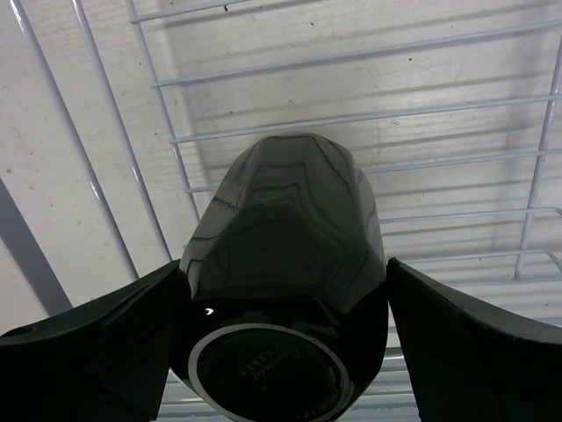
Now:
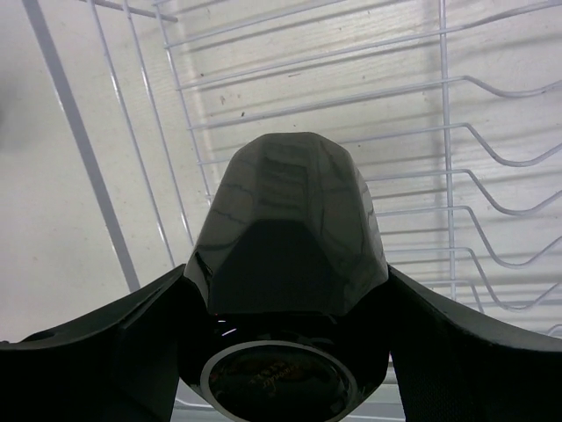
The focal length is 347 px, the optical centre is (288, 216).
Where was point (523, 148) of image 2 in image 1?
out of view
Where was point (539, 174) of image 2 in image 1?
out of view
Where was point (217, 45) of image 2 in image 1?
out of view
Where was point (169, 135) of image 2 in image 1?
[99, 40]
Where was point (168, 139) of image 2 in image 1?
[96, 46]
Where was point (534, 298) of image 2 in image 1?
out of view
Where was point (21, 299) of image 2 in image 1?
out of view
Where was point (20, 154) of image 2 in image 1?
out of view
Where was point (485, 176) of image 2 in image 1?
out of view
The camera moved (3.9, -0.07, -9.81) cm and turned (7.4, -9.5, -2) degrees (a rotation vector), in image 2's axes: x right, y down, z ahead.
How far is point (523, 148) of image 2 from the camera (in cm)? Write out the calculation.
Match in image 1: out of view, so can't triangulate
Depth by eye ≈ 24.5 cm
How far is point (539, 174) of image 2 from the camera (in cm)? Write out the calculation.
Match in image 1: out of view, so can't triangulate
Depth by eye ≈ 24.9 cm
